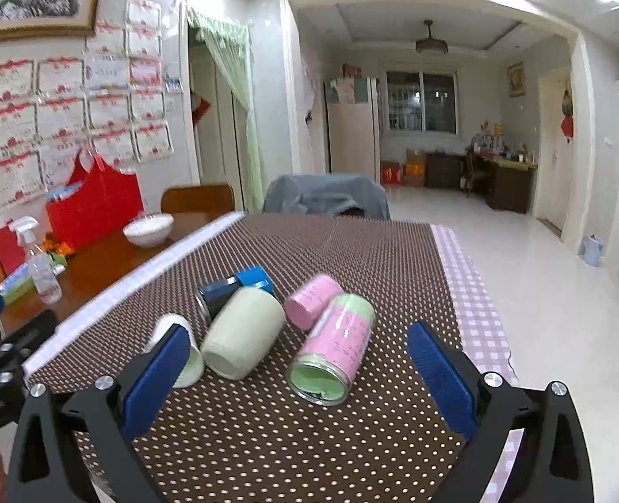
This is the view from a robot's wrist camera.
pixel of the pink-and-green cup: (334, 351)
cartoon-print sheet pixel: No cartoon-print sheet in view.
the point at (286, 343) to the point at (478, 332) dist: 285 mm.
